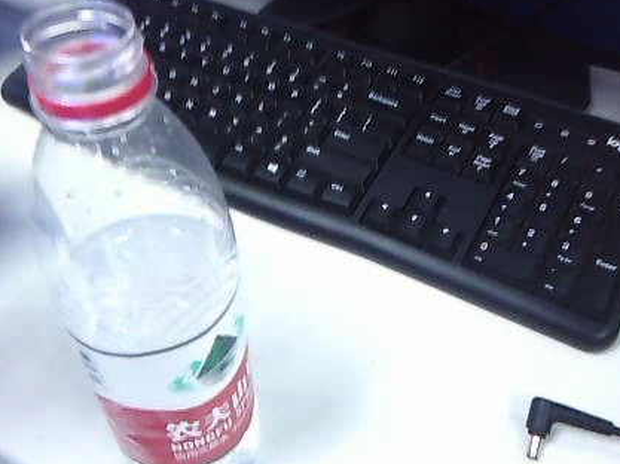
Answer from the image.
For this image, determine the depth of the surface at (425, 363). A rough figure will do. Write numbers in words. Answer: three hundred fifty-six millimetres
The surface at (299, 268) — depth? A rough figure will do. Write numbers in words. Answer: three hundred ninety-seven millimetres
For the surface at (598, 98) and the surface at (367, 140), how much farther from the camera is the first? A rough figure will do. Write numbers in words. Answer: sixty-nine millimetres
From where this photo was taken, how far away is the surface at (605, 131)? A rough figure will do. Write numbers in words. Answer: four hundred twenty millimetres
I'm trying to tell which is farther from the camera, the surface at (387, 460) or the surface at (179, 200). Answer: the surface at (387, 460)
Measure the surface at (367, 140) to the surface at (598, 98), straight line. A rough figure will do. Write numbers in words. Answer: one hundred ninety millimetres
